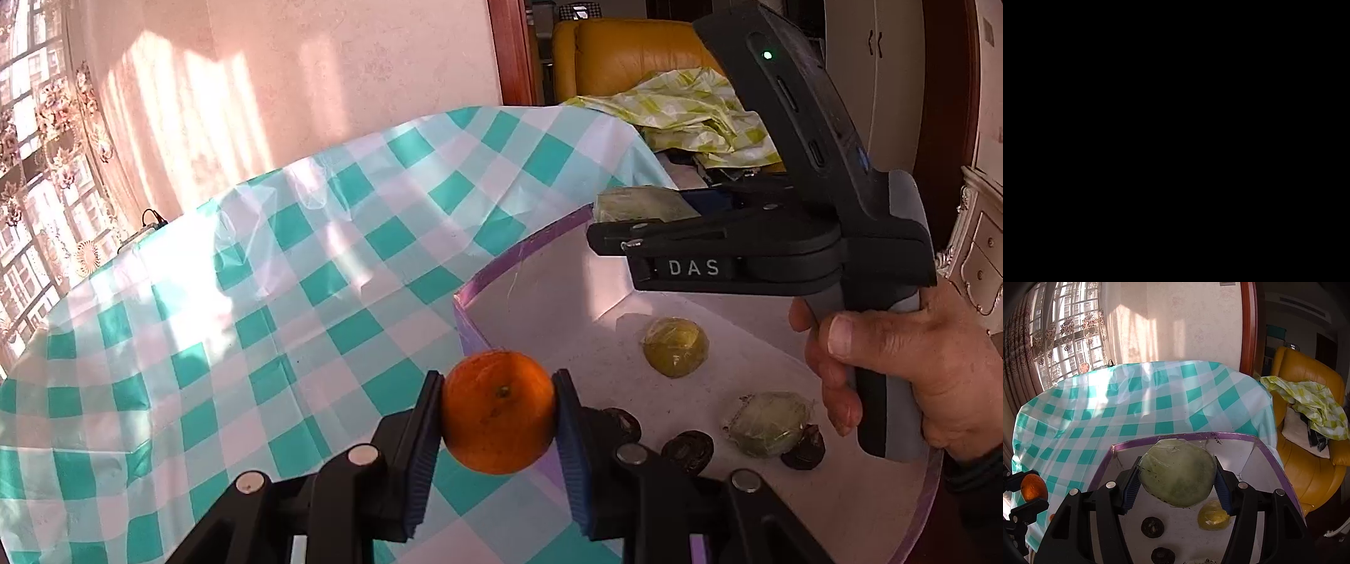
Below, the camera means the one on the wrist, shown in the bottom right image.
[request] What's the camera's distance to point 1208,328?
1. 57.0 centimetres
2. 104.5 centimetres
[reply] 1.
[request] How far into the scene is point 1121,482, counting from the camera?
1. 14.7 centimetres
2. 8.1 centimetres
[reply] 2.
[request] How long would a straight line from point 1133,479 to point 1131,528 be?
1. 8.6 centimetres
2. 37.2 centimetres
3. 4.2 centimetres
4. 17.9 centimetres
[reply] 4.
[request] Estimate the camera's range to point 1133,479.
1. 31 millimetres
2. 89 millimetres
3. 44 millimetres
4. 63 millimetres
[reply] 2.
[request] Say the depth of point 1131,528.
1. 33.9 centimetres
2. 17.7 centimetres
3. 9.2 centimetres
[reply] 2.
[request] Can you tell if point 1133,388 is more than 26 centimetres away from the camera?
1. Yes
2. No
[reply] 1.
